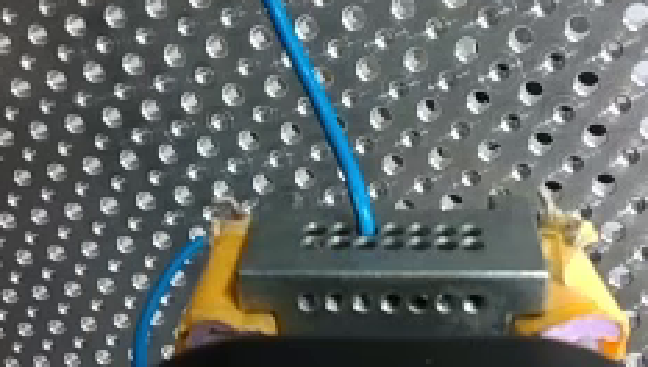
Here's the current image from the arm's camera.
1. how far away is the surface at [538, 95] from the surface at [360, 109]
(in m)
0.070
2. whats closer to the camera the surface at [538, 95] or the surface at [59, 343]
surface at [538, 95]
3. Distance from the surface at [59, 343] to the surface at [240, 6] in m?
0.217
